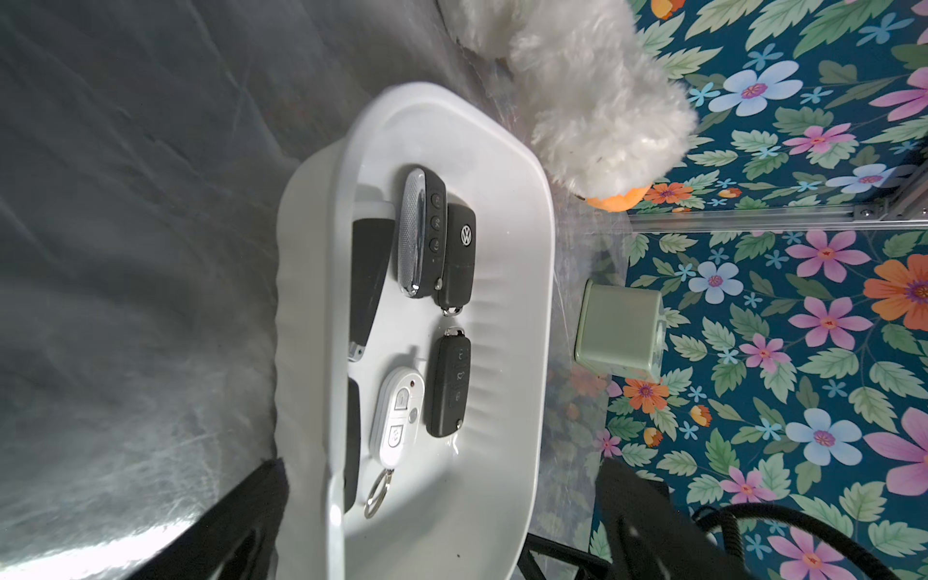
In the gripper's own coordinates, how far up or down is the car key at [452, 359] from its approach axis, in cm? 4.6 cm down
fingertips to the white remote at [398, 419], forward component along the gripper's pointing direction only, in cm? 7.6 cm
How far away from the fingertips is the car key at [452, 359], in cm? 12.0 cm
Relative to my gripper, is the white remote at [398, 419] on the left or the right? Left
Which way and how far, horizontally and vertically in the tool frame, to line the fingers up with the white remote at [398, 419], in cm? 3.0 cm left, 6.0 cm down
